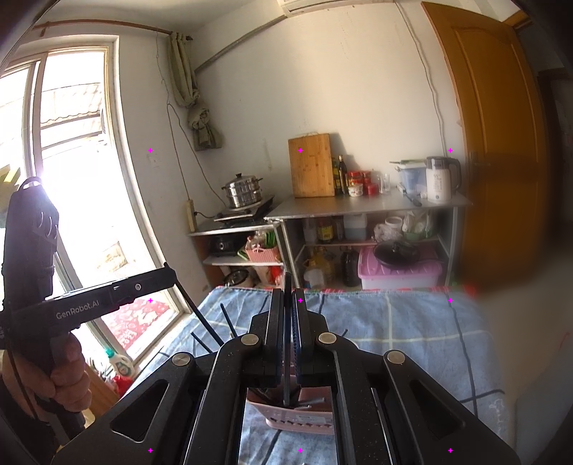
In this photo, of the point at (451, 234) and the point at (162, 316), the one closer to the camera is the point at (451, 234).
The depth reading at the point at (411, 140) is 4 ft.
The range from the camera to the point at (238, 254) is 5 ft.
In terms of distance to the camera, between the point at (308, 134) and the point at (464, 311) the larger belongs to the point at (308, 134).
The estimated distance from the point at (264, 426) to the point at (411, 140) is 5 ft.
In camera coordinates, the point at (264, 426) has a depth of 1 ft.
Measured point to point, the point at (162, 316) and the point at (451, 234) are 7 ft apart.
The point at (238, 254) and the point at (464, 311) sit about 5 ft from each other.
